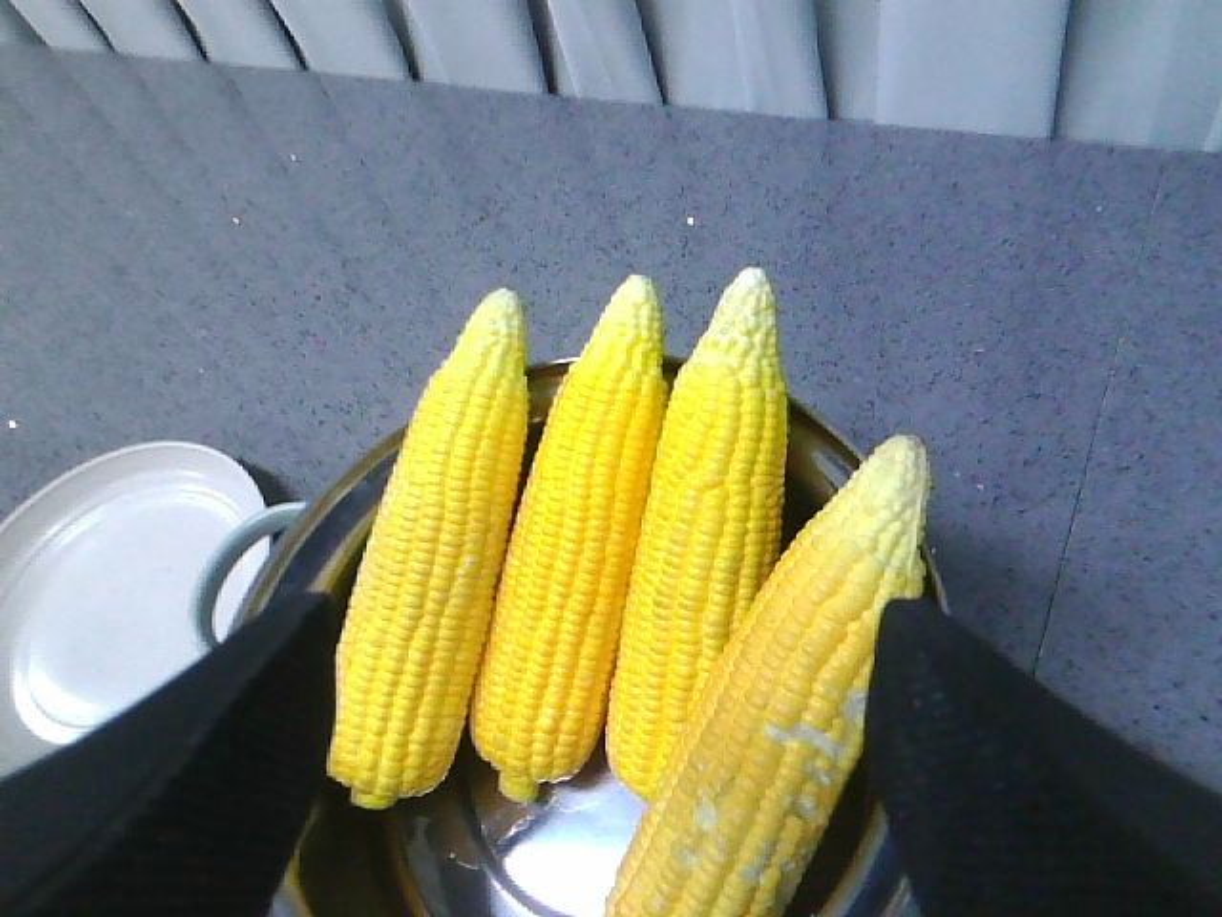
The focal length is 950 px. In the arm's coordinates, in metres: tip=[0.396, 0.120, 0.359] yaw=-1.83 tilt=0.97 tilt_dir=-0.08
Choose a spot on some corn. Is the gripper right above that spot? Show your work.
Corn: pixel (413, 635)
Going straight down, the gripper lands at: (748, 879)
Offset right in the picture ~ -0.107 m
Offset up in the picture ~ 0.077 m
Picture right, in the arm's axes = (cos(yaw), sin(yaw)) = (cos(-1.83), sin(-1.83)) = (-0.256, -0.967)
Picture up, in the arm's axes = (-sin(yaw), cos(yaw)) = (0.967, -0.256)
Move = offset right * picture right + offset up * picture up = -0.107 * (-0.256, -0.967) + 0.077 * (0.967, -0.256) = (0.102, 0.084) m
Target = tip + move = (0.396, 0.120) + (0.102, 0.084) = (0.498, 0.204) m
Distance to move = sqrt(0.102**2 + 0.084**2) = 0.132 m
Lined up (within 0.02 m)? 0.132 >= 0.02, so no
